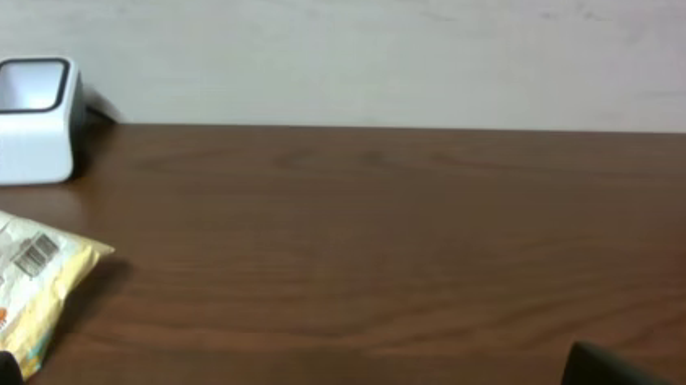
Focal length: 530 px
1. Which of the surface at <181, 281> and the surface at <90, 343> is at the greater distance from the camera?
A: the surface at <90, 343>
B: the surface at <181, 281>
B: the surface at <181, 281>
2. Which of these is closer to the viewer: the surface at <402, 338> or the surface at <350, 67>?
A: the surface at <350, 67>
B: the surface at <402, 338>
B: the surface at <402, 338>
3. What is the depth separation between the surface at <651, 257> and the surface at <329, 163>, the farther of the two?
A: 1.7 centimetres
B: 5.7 centimetres
C: 3.1 centimetres
D: 10.5 centimetres
D: 10.5 centimetres
